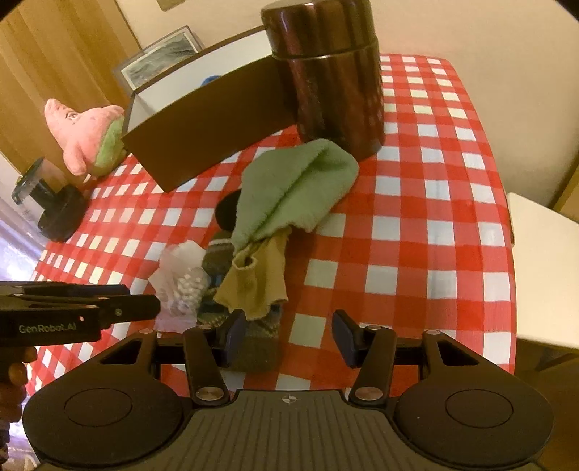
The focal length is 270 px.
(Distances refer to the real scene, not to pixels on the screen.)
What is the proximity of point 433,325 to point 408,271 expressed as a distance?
55 mm

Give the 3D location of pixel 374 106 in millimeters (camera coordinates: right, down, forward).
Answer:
(93, -156, 253)

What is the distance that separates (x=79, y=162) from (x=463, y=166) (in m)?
0.627

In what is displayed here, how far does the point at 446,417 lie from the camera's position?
43 mm

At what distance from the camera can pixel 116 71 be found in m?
0.446

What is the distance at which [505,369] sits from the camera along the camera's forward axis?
0.151m

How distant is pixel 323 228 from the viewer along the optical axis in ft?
0.893

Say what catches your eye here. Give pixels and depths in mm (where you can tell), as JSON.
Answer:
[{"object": "dark metal canister", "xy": [333, 83], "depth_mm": 220}, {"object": "brown box", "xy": [203, 134], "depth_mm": 326}, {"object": "mustard cloth", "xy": [257, 283], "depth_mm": 205}, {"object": "black holder", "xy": [54, 207]}, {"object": "green cloth", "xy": [297, 188], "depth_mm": 244}]

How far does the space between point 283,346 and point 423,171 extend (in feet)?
0.782

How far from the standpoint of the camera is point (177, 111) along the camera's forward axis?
283mm

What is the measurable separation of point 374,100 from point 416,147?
0.089 metres

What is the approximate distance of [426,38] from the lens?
15.37 inches

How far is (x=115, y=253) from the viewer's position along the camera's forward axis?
0.345m

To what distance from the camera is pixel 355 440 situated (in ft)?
0.138

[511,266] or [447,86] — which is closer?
[511,266]

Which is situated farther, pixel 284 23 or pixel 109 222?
pixel 109 222

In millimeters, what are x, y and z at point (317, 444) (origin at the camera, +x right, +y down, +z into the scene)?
(6, 37, 42)

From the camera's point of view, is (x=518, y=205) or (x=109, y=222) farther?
(x=518, y=205)
